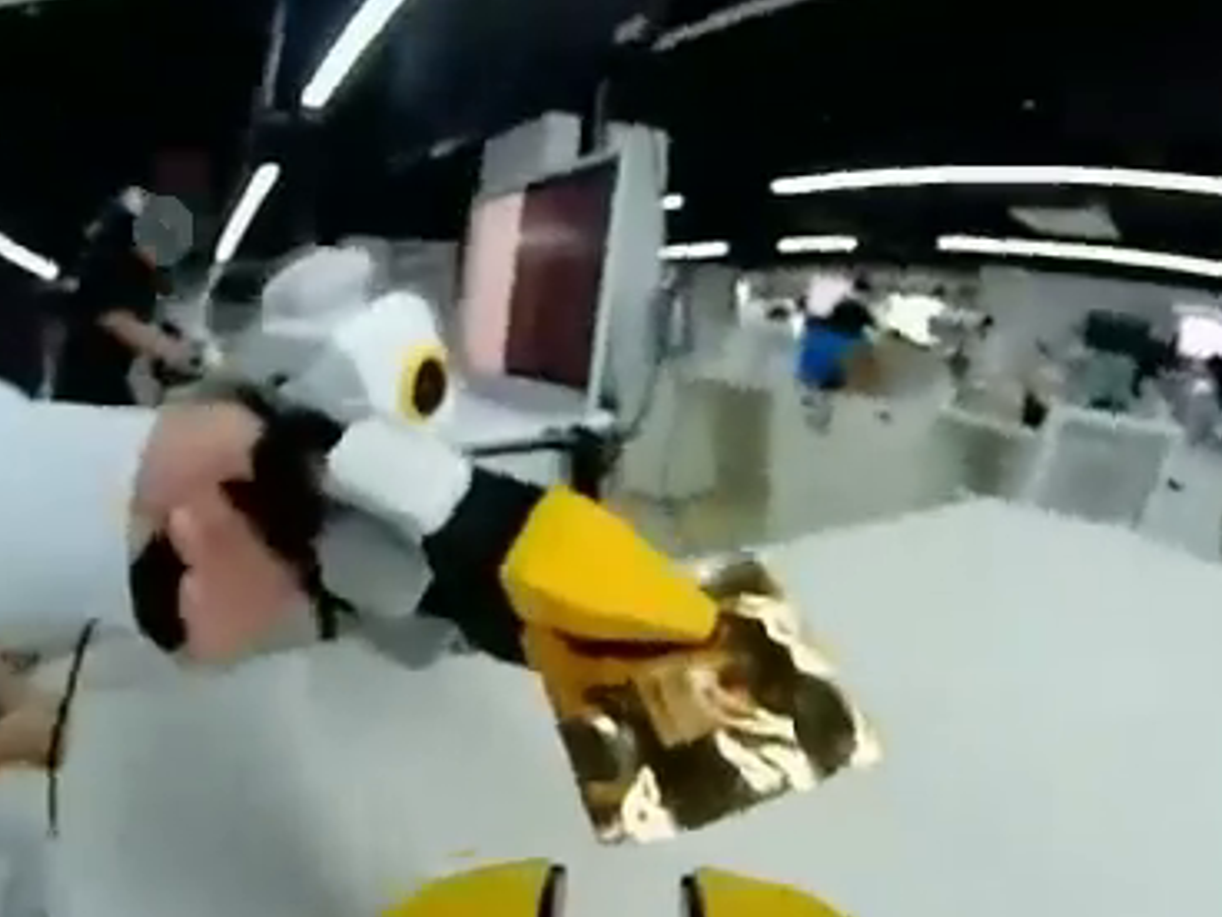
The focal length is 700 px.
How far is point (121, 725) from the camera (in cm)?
33.3
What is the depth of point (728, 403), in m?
3.301
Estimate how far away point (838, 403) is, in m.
2.655
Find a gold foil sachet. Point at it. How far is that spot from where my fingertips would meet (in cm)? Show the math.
Where the fingertips would meet: pixel (683, 828), depth: about 12.8 cm
Gold foil sachet: pixel (682, 742), depth: about 14.9 cm
Ahead = object depth - fingertip depth = 14.9 - 12.8 = 2.1 cm
Right of the fingertips: about 0.1 cm
Down from the fingertips: about -1.2 cm
Distance = sqrt(ahead^2 + right^2 + down^2) = sqrt(2.1^2 + 0.1^2 + (-1.2)^2) = 2.4 cm
